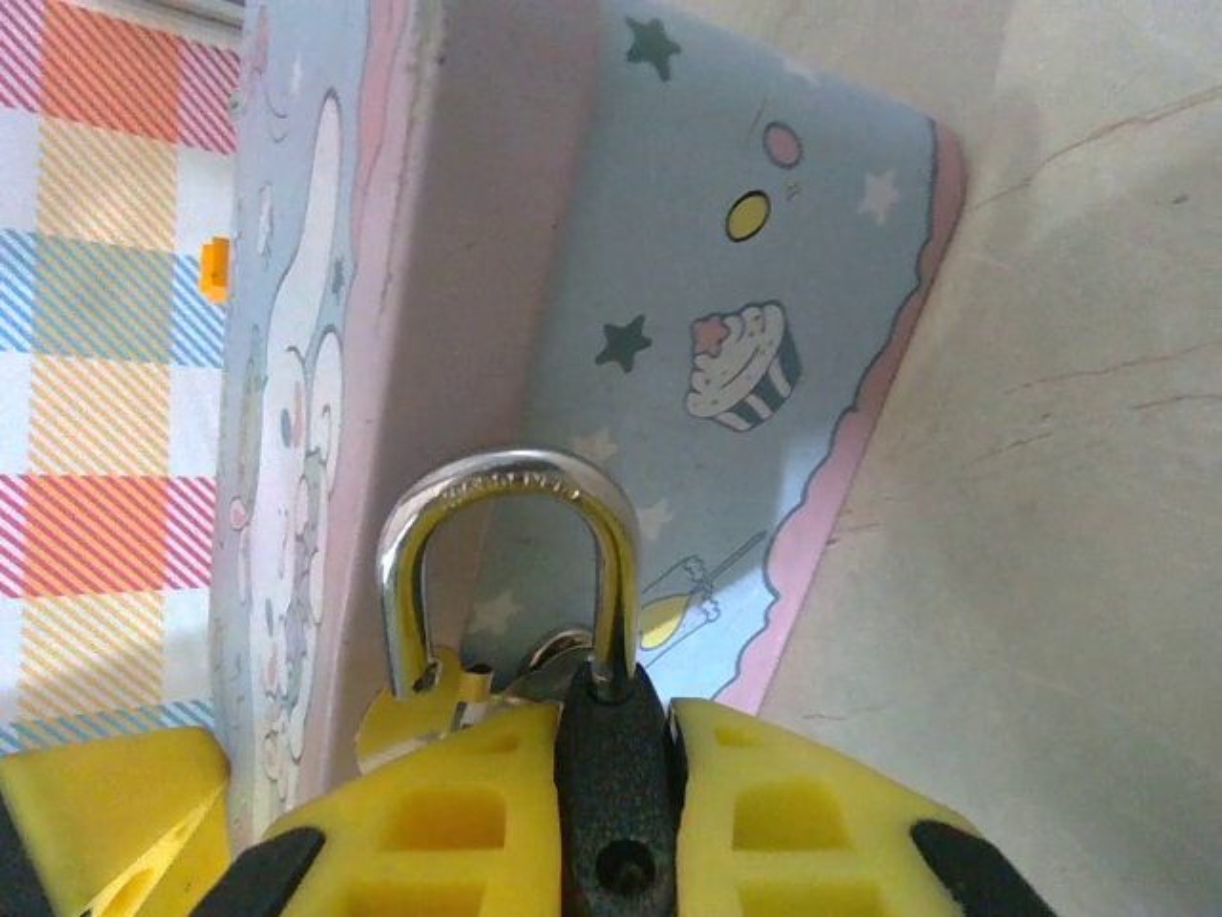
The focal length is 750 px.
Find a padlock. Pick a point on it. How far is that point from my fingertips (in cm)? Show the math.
Where the fingertips would meet: pixel (614, 744), depth ≈ 9.3 cm
Padlock: pixel (434, 698), depth ≈ 9.3 cm
Forward = object depth - fingertip depth = 9.3 - 9.3 = 0.0 cm
Right of the fingertips ≈ -2.2 cm
Down from the fingertips ≈ -0.5 cm
Distance = sqrt(forward^2 + right^2 + down^2) = sqrt(0.0^2 + (-2.2)^2 + (-0.5)^2) = 2.3 cm
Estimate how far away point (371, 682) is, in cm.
9.1
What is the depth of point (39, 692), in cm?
53.2
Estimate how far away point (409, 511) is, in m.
0.074
